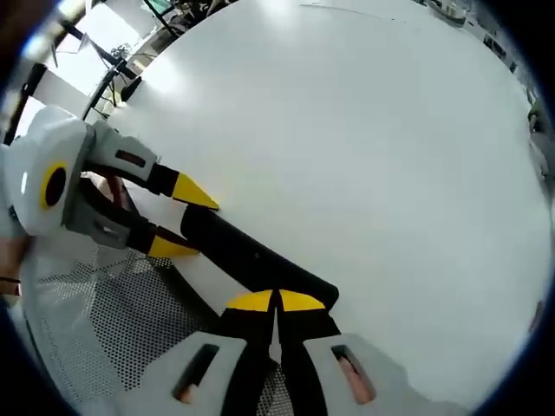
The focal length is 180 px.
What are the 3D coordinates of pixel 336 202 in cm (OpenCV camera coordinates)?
(4.9, -0.6, 14.3)

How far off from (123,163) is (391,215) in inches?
8.26

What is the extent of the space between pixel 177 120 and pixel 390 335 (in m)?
0.363

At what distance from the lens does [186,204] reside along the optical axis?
7.09 inches

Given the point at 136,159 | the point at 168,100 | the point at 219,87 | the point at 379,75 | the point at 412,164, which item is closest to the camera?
the point at 136,159

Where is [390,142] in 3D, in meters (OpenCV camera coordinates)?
(0.106, -0.062, 0.137)

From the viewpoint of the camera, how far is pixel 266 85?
0.617ft

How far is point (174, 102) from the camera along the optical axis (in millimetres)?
239

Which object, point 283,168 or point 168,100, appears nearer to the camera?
point 283,168

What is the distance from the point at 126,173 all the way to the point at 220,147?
107mm

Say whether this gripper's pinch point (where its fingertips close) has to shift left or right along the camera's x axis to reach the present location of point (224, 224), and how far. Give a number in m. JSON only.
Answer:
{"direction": "left", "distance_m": 0.057}

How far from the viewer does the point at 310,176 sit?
152mm

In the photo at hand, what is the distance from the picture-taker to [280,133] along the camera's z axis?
169mm

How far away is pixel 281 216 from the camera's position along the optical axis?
0.501ft

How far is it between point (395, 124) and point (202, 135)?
0.216 metres

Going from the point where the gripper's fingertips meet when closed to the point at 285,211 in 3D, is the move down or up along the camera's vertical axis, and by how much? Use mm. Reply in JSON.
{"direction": "up", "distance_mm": 53}

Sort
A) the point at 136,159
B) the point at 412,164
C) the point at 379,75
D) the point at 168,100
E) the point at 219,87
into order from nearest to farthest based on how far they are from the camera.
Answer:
the point at 136,159 < the point at 412,164 < the point at 379,75 < the point at 219,87 < the point at 168,100

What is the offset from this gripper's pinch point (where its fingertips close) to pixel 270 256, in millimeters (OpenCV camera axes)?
(-16, -18, 12)

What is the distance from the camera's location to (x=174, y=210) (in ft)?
0.606

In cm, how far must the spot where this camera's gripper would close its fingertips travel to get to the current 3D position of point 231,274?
5.1

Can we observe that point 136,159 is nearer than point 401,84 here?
Yes

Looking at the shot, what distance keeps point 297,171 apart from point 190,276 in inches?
5.73

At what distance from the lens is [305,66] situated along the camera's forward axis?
7.08 inches

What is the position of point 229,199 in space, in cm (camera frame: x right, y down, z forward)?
(-4.4, -0.9, 16.9)

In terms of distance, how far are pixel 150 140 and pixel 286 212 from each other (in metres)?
0.257

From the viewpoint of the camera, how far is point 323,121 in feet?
0.521

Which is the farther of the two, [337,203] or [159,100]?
[159,100]
